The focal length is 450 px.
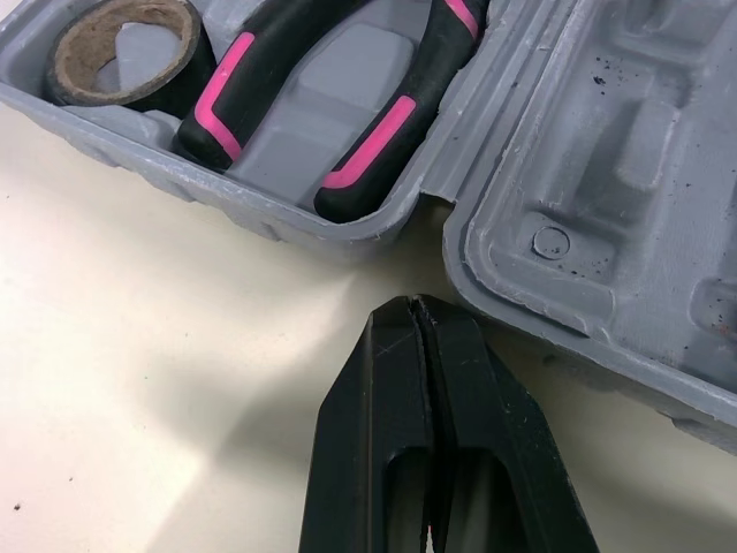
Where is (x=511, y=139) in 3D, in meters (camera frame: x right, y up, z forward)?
(0.027, 0.026, 0.086)

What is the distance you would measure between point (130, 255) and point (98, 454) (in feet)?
0.15

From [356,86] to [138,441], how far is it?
94mm

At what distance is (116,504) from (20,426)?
0.096 ft

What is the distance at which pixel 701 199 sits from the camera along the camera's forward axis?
0.09 m

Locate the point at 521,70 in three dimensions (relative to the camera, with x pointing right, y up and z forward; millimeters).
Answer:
(30, 41, 91)

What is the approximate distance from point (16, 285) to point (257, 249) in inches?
2.38

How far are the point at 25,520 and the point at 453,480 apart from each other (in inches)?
3.56

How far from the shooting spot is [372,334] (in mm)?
75

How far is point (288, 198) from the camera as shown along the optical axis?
0.10 metres

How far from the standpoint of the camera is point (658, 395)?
72 millimetres

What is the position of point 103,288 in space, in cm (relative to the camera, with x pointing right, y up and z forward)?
(-6.4, -0.3, 10.7)

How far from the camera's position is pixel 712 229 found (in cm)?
9.1

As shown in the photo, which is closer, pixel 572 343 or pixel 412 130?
pixel 572 343

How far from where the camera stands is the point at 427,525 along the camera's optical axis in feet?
0.21

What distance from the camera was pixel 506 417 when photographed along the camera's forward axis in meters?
0.06

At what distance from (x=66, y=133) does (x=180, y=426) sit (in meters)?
0.07

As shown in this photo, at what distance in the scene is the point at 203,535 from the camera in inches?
3.46

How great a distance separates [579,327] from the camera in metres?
0.07

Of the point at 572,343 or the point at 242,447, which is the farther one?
the point at 242,447
